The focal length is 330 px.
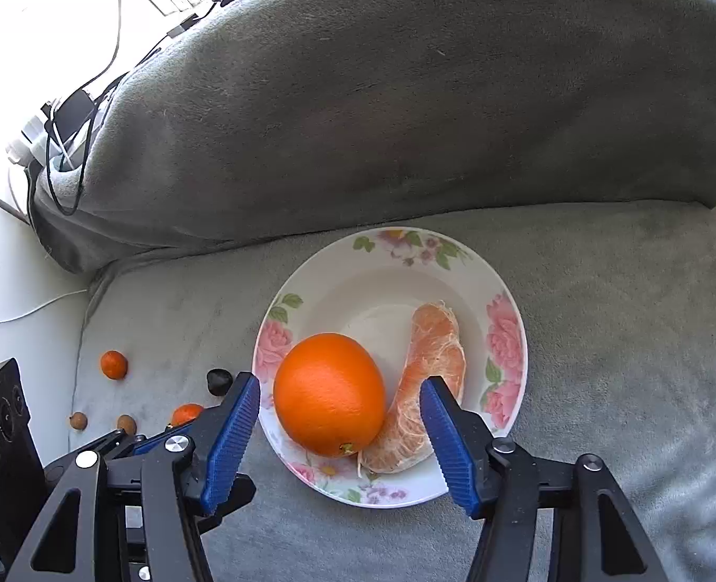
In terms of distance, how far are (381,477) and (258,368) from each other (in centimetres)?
11.4

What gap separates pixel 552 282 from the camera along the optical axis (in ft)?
0.644

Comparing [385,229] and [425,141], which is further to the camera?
[385,229]

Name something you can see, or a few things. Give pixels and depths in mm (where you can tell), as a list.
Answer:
- orange [329,393]: 160 mm
- peeled citrus segment [432,352]: 183 mm
- grey cushion [625,387]

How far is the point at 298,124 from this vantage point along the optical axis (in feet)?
0.558

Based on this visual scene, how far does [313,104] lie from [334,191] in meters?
0.084

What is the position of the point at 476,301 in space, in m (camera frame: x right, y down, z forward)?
(0.073, 0.006, 0.192)

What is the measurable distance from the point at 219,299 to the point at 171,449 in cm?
25.2

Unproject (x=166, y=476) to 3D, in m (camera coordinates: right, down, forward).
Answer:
(-0.044, 0.044, 0.057)

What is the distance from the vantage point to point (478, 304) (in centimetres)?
19.1

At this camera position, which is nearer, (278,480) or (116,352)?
(278,480)

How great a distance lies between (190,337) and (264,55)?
0.269 m

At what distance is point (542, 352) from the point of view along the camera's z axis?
18.3 cm

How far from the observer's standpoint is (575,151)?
0.530ft

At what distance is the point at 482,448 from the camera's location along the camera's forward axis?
7.8 cm

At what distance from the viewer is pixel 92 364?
0.363m

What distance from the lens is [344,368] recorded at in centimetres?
17.2

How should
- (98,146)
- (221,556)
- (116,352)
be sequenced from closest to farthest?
(98,146)
(221,556)
(116,352)
